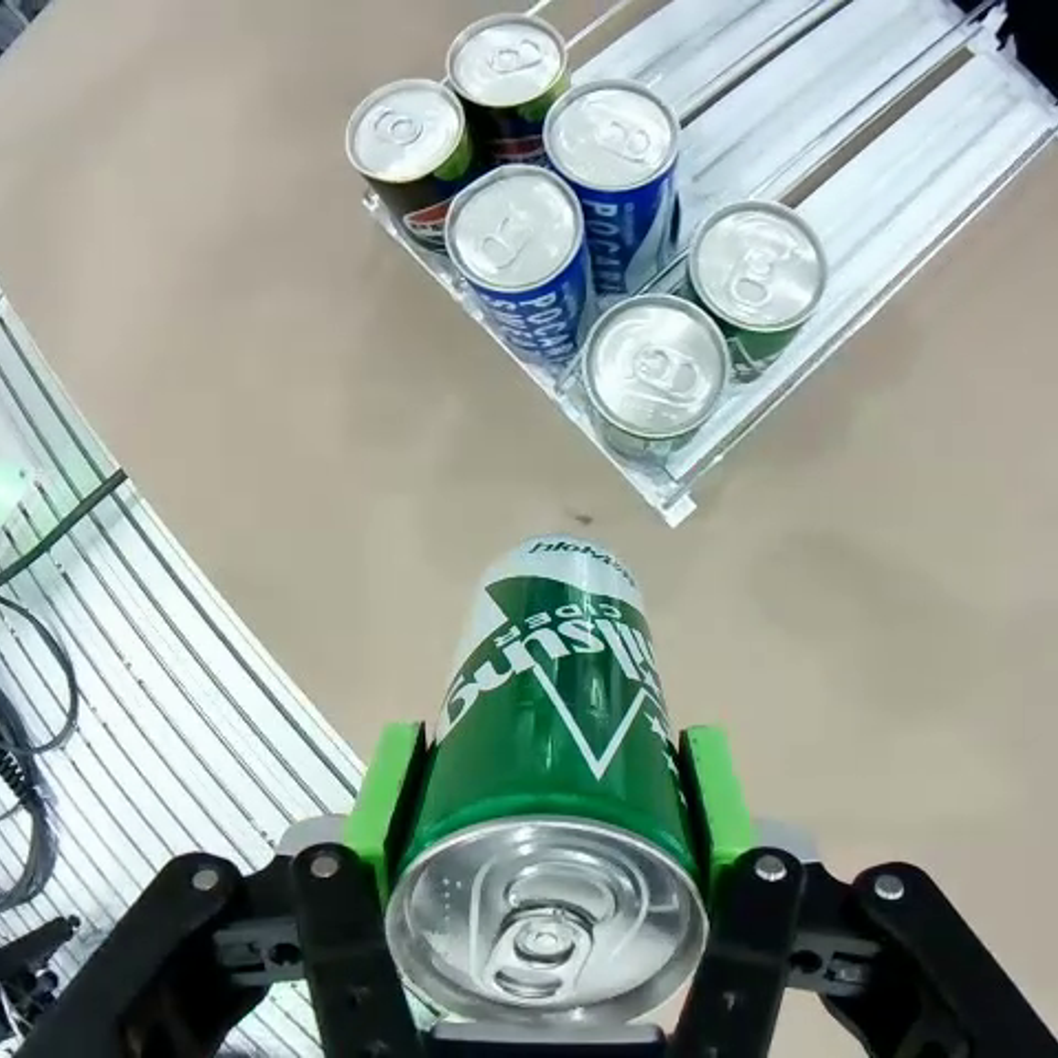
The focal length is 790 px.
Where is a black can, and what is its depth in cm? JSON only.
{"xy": [408, 133], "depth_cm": 29.9}
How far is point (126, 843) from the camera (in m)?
0.604
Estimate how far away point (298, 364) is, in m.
0.437
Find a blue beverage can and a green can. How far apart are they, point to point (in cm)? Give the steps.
Blue beverage can: pixel (516, 243), depth ≈ 27.8 cm
Green can: pixel (754, 254), depth ≈ 26.8 cm
Offset in the image plane ≈ 8.7 cm
Depth offset = 27.8 - 26.8 = 1.0 cm
Total distance = √(offset in the image plane² + depth offset²) = √(8.7² + 1.0²) = 8.8 cm
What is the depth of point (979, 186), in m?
0.380
